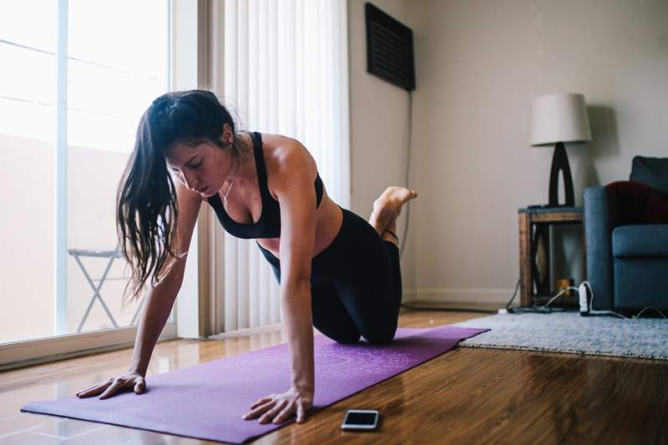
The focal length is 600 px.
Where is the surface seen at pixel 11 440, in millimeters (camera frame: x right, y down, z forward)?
(-662, 447, 1229)

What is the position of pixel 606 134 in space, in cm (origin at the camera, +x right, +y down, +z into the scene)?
(185, -60, 406)

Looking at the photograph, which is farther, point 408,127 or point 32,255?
point 408,127

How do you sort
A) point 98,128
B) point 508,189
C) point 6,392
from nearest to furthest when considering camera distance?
point 6,392
point 98,128
point 508,189

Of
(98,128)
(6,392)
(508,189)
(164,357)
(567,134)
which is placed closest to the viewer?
(6,392)

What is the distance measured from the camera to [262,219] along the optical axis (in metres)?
1.55

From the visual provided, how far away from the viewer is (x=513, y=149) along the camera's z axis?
4414 millimetres

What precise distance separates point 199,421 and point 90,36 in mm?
2136

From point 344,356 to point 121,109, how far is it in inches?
70.5

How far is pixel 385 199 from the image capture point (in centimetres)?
248

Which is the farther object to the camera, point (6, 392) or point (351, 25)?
point (351, 25)

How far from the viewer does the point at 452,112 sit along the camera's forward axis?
4691mm

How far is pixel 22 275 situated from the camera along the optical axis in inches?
104

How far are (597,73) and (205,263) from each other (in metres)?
3.02

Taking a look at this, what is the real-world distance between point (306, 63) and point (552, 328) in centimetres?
201

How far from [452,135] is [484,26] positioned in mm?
853

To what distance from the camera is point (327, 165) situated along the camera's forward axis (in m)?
3.71

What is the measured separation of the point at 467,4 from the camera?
465cm

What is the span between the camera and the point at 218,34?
9.43 ft

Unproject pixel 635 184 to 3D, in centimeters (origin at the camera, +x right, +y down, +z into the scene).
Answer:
(172, -22, 341)

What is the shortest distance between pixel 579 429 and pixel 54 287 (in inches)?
81.2

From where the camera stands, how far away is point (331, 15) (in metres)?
3.79

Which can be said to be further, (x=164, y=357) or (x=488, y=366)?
(x=164, y=357)
